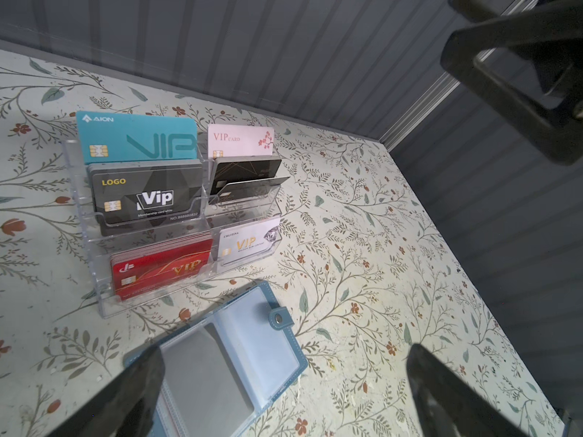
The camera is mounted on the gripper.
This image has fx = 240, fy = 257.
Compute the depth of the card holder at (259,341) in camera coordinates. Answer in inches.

10.3 inches.

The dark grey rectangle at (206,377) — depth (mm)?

218 millimeters.

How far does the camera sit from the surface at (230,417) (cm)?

21.4 centimeters.

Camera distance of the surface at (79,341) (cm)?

19.6 centimeters.

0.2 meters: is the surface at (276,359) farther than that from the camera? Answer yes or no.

Yes.

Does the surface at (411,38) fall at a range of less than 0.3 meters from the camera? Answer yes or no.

No.

